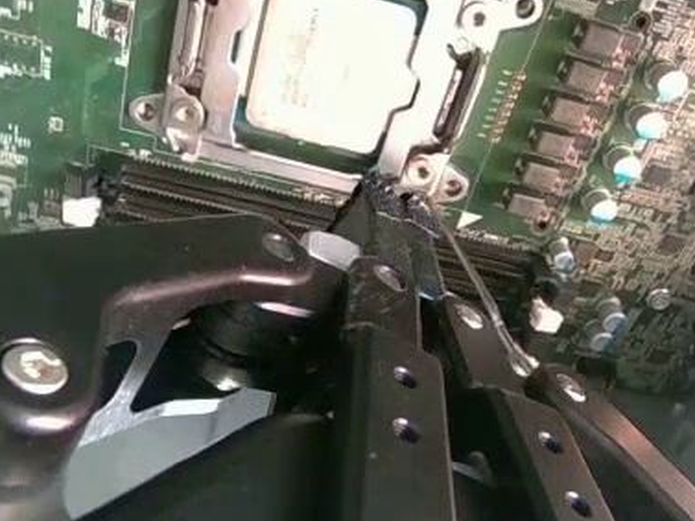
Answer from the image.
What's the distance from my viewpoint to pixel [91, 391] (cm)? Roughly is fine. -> 7 cm
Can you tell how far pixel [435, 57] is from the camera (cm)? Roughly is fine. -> 20 cm
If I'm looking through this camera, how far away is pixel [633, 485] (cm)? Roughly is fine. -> 10 cm
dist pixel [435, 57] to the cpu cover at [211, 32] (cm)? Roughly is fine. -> 6 cm
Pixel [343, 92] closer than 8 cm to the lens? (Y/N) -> N
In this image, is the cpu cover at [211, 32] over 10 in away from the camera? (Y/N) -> N
